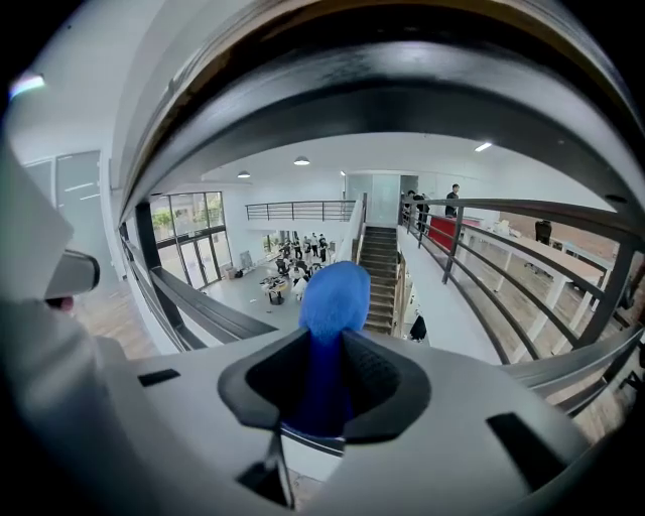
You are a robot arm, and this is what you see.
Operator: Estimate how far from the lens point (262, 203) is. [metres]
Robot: Roughly 7.5 m from the viewpoint.
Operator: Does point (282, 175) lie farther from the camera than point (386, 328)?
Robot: Yes.
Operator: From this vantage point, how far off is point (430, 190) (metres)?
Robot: Its depth is about 4.9 m.
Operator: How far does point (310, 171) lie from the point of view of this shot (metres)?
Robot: Estimated at 6.3 m.
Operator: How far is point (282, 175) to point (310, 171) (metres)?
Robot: Estimated: 1.5 m.
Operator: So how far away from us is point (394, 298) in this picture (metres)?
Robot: 3.9 m from the camera.
